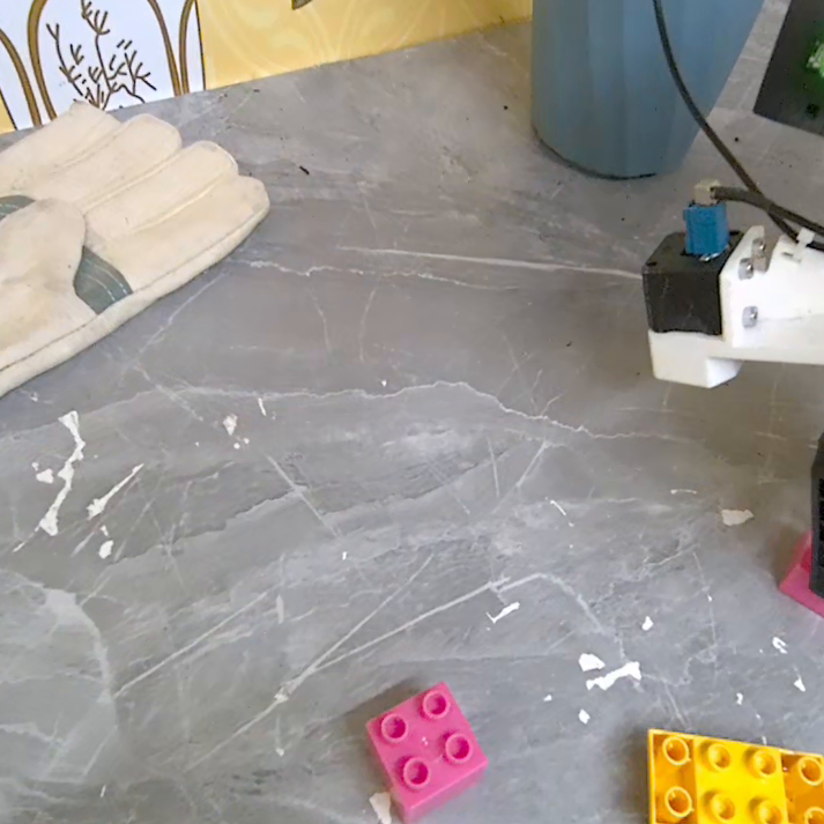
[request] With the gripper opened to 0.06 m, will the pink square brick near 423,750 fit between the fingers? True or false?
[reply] True.
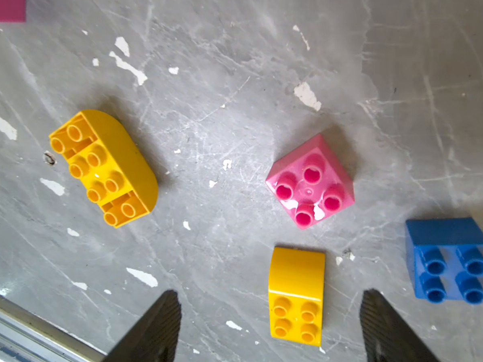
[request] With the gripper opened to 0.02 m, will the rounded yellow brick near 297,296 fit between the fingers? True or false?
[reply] False.
